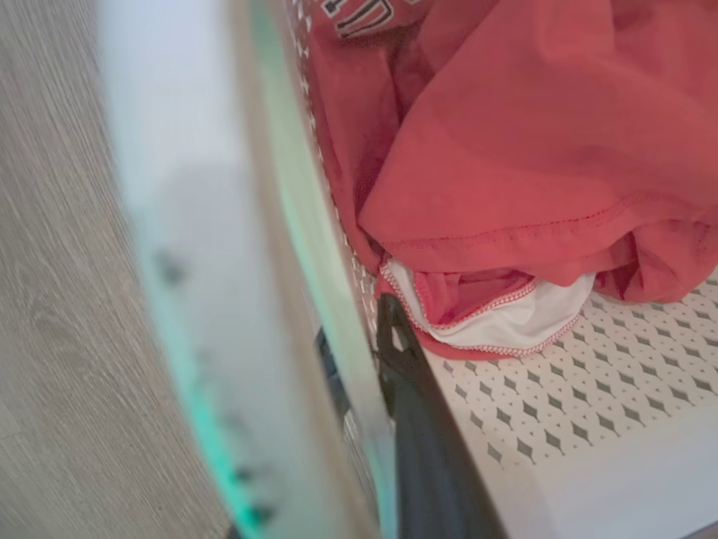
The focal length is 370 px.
In this picture, how far from the camera is the surface at column 81, row 140, in inches? Leave out the unit.
10.5
distance from camera to the surface at column 347, row 152, in inches? Leave out the unit.
5.3
Let me know the depth of the surface at column 342, row 168. [inches] Leave out the unit.
5.3
The surface at column 4, row 183 is how far from the camera, in inches? Leave out the unit.
10.5
Which is further off, the surface at column 24, row 477 or the surface at column 122, row 241?
surface at column 24, row 477
